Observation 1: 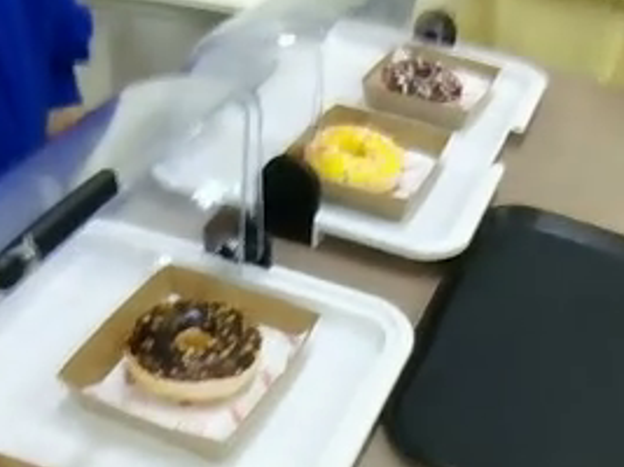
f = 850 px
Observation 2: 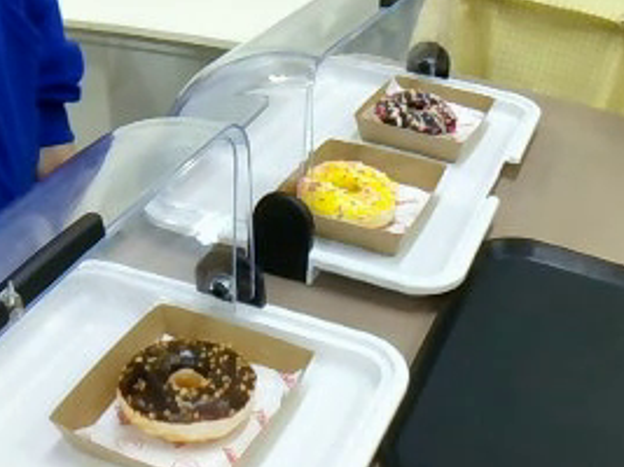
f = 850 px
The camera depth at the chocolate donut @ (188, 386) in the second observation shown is 0.566 meters.
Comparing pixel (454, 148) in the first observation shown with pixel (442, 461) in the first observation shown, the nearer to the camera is pixel (442, 461) in the first observation shown.
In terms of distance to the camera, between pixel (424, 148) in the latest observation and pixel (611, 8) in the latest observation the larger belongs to pixel (611, 8) in the latest observation.
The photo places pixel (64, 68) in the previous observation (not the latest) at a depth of 0.936 meters.
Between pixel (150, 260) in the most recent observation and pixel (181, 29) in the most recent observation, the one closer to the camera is pixel (150, 260) in the most recent observation.
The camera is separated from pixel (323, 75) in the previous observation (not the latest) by 1.013 meters.
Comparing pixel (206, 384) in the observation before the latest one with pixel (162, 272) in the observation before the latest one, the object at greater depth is pixel (162, 272) in the observation before the latest one.
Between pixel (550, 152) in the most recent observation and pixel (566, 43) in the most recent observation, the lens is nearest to pixel (550, 152) in the most recent observation.
